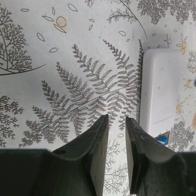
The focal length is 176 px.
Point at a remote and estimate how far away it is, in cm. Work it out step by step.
Location: (160, 90)
Endpoints: (158, 134), (164, 49)
Span in pixels = √((164 - 158)² + (134 - 49)²) = 85 px
Physical span ≈ 10.1 cm
Distance from the camera = focal length · physical span / span in pixels = 176 · 10.1 / 85 = 20.9 cm
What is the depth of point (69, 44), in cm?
13.7
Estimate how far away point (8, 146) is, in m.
0.129
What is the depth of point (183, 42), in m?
0.228
